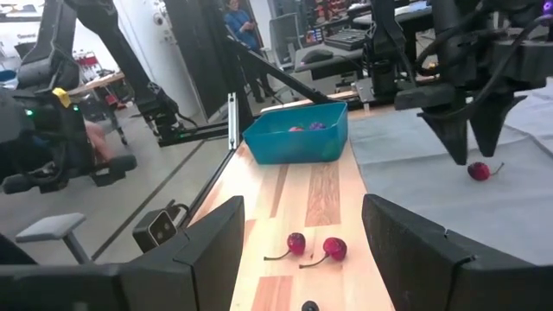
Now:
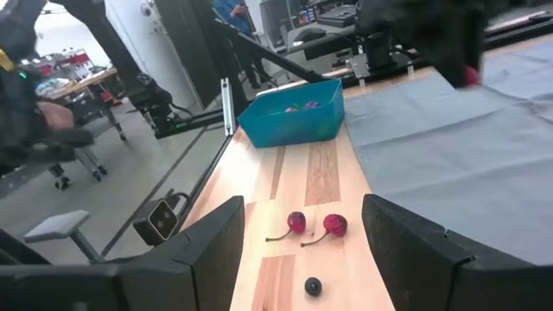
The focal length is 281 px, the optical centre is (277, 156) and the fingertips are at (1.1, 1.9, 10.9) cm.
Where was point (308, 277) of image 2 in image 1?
[306, 301]
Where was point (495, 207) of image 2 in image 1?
[495, 238]
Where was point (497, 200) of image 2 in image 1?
[497, 231]
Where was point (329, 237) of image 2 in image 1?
[328, 260]
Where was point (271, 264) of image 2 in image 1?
[269, 284]
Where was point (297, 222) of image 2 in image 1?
[297, 243]
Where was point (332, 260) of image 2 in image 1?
[330, 284]
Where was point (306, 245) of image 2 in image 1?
[304, 267]
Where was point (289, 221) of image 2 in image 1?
[289, 242]
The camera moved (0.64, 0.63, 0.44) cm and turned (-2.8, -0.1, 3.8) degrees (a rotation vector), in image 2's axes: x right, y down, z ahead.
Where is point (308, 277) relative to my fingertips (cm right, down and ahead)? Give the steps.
In image 1: (306, 301)
Lens distortion: small
Without the rotation = (306, 301) rotated by (2.8, 0.1, -3.8) degrees = (315, 282)
Shift in x = 315 − 308 = 7 px, too small to triangulate
Depth ≈ 26.8 cm
Right of the camera = (x − centre x) × depth / focal length = (308 − 277) × 26.8 / 281 = 3.0 cm
Down from the camera = (y − centre y) × depth / focal length = (277 − 156) × 26.8 / 281 = 11.5 cm
From the fingertips = (right, down, depth) − fingertips = (3.0, 11.5, 26.8) − (1.1, 1.9, 10.9) = (1.9, 9.6, 15.9) cm
Between the fingers? no
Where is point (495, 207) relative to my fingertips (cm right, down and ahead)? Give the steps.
In image 1: (495, 238)
Lens distortion: small
Without the rotation = (495, 238) rotated by (2.8, 0.1, -3.8) degrees = (498, 209)
Shift in x = 498 − 495 = 3 px, too small to triangulate
Depth ≈ 26.6 cm
Right of the camera ≈ 20.9 cm
Down from the camera ≈ 4.9 cm
From the fingertips = (right, down, depth) − fingertips = (20.9, 4.9, 26.6) − (1.1, 1.9, 10.9) = (19.8, 3.0, 15.7) cm
Between the fingers? no
